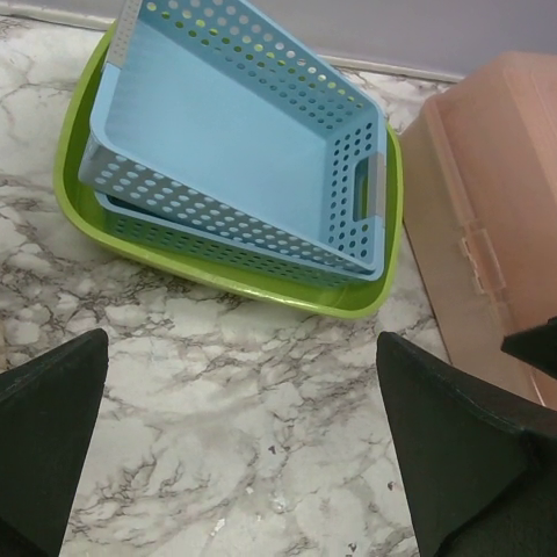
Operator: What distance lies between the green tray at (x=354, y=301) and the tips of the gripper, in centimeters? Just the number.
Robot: 36.7
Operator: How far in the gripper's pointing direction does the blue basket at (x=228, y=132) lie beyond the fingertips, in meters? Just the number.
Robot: 0.353
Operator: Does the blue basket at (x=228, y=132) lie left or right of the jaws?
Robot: left
